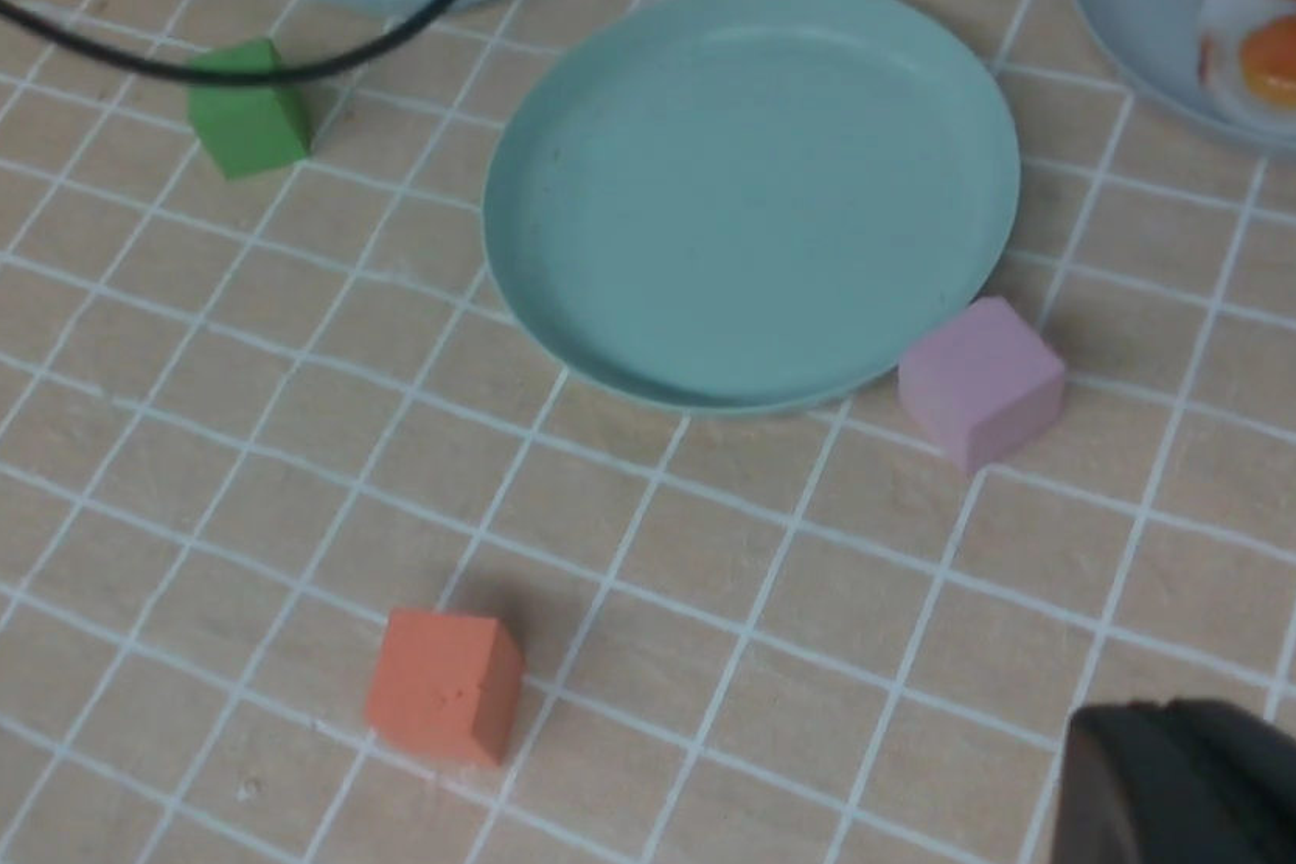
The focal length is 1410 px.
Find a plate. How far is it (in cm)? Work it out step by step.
Pixel: (749, 184)
Opposite edges: (484, 197), (1017, 197)
Span in the image = 1017 - 484 = 533 px
Real span ≈ 18.8 cm
Depth = focal length · real span / span in the image = 1410 · 18.8 / 533 = 49.7 cm
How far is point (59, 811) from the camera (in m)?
0.453
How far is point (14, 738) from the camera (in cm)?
46.8
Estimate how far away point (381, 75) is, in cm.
57.7
